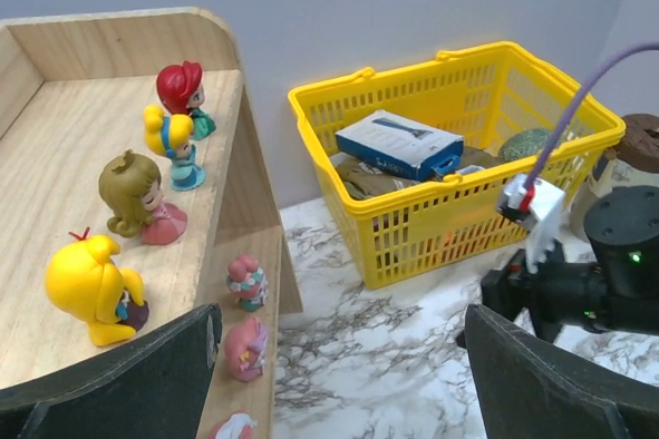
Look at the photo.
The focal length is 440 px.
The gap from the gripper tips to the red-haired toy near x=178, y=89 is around 24.9 cm.
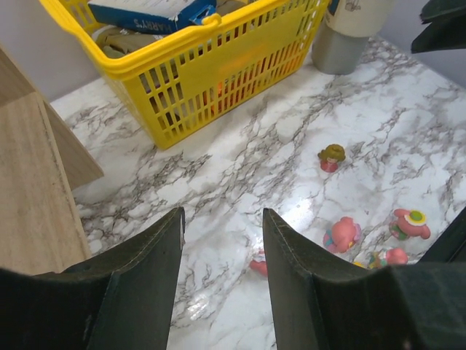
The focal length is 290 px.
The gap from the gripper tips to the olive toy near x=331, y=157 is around 40.1 cm.
